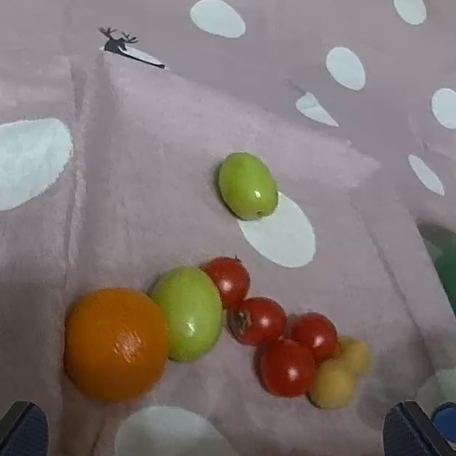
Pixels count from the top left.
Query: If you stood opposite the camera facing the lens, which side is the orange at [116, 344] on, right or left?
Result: Right
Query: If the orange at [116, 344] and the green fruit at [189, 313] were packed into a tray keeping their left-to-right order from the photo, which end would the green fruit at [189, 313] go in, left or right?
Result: Right
